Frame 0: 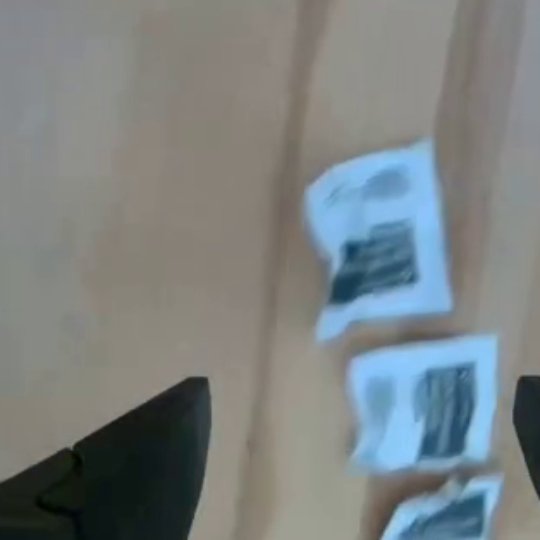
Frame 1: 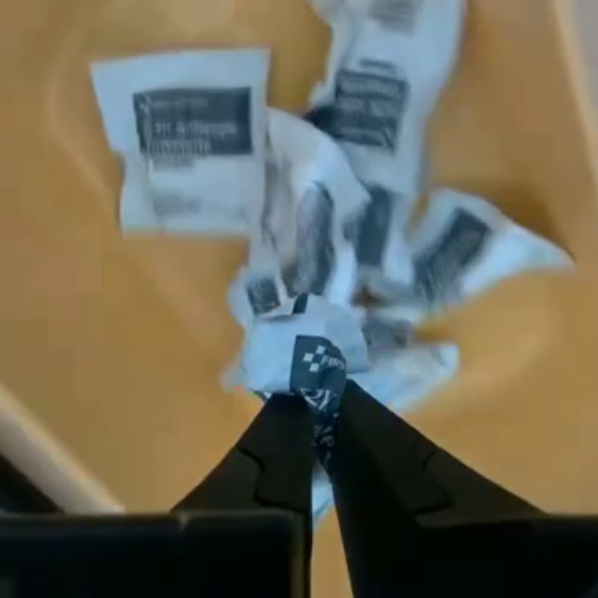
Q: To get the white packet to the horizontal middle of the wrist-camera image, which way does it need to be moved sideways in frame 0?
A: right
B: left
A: B
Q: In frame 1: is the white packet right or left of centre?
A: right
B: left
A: B
